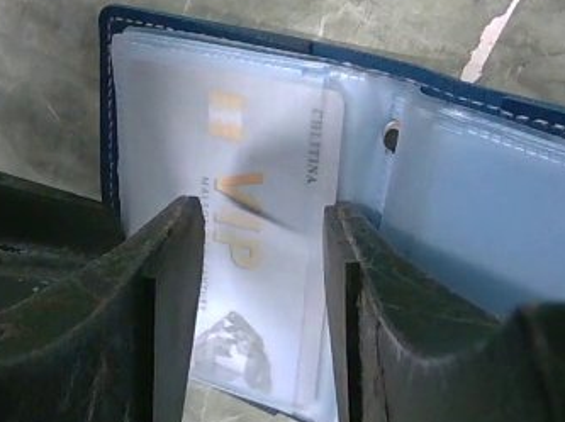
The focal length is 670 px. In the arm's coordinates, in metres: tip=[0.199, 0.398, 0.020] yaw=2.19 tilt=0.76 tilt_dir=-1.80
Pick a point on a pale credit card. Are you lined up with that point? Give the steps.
Pale credit card: pixel (236, 134)
Going straight down, the gripper lands at: (286, 198)
Error right in the image: about -0.012 m
Error up in the image: about 0.014 m
Image right, in the arm's axes = (cos(yaw), sin(yaw)) = (cos(2.19), sin(2.19)) = (-0.580, 0.814)
Image up, in the arm's axes = (-sin(yaw), cos(yaw)) = (-0.814, -0.580)
Move = error right * image right + error up * image up = -0.012 * (-0.580, 0.814) + 0.014 * (-0.814, -0.580) = (-0.004, -0.018) m
Target = tip + move = (0.199, 0.398) + (-0.004, -0.018) = (0.195, 0.380) m
Distance to move = sqrt((-0.004)^2 + (-0.018)^2) = 0.018 m
Lined up (within 0.02 m)? 0.018 < 0.02, so yes
